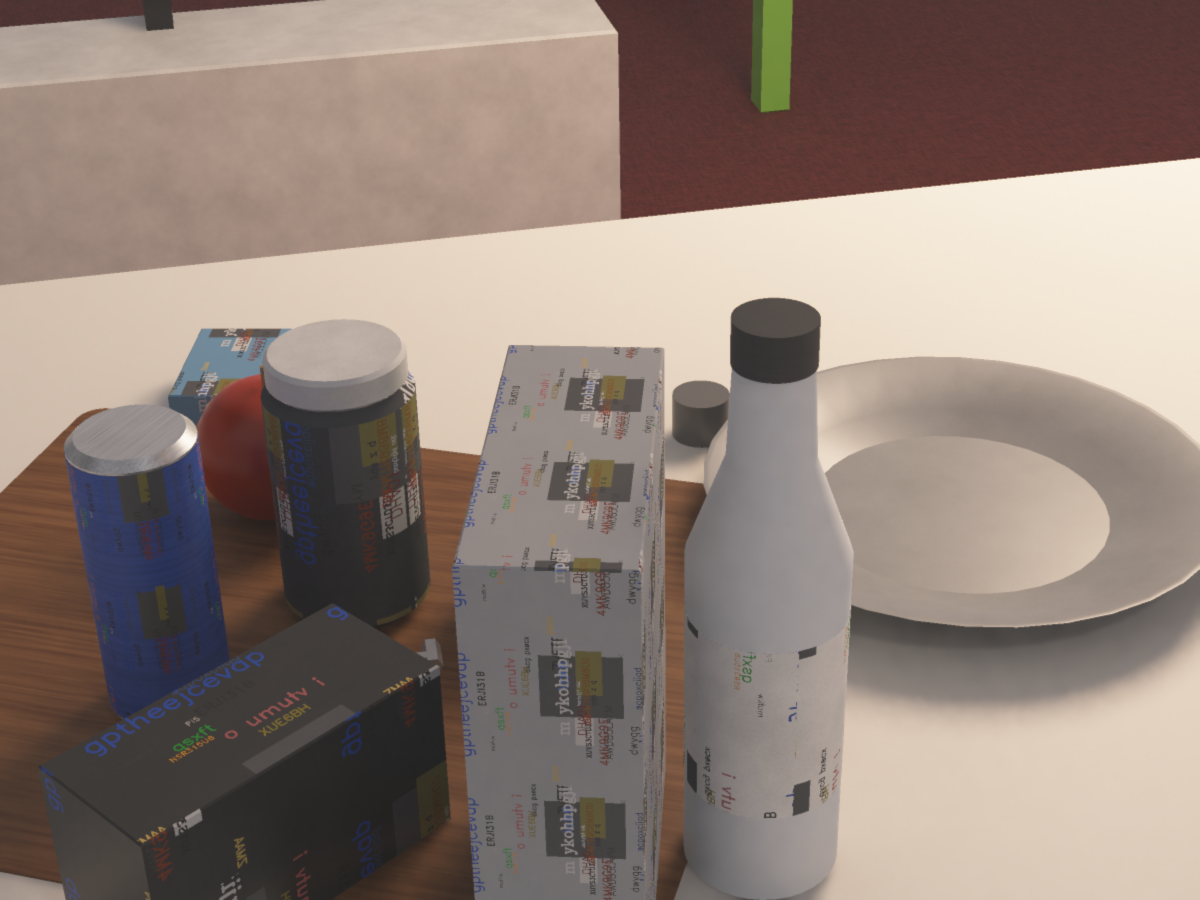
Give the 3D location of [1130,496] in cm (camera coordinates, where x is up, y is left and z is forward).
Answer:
(-2.3, -26.2, 97.0)

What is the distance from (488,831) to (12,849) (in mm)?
239

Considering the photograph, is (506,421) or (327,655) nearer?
(506,421)

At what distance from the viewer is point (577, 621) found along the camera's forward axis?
0.596 meters

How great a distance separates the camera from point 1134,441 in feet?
3.283

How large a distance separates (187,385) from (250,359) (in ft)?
0.135

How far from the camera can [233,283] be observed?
4.011 ft

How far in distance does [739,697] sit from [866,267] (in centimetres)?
57.8

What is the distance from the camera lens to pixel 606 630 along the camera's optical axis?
0.597 m

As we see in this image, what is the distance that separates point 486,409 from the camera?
1.077m

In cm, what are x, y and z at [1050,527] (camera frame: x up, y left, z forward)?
(-3.8, -21.9, 95.4)

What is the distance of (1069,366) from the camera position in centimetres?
110.7

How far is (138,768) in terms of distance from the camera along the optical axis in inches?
27.39

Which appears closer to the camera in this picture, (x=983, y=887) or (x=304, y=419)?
(x=983, y=887)

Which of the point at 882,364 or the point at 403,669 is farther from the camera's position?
the point at 882,364

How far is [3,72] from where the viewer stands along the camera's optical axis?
2.381 metres

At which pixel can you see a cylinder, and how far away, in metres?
(699,412), 1.026 metres

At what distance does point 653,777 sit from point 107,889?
0.198 metres

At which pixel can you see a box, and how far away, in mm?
[566, 627], 598 mm
